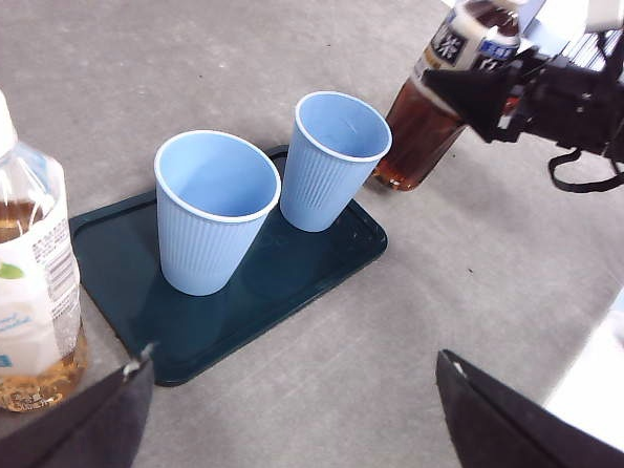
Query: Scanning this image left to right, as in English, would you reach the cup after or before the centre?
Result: before
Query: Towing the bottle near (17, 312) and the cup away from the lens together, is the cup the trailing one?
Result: no
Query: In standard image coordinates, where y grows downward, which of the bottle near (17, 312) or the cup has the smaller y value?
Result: the cup
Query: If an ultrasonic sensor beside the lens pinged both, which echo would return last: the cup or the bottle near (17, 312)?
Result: the cup
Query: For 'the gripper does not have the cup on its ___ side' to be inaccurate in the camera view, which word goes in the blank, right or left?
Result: left
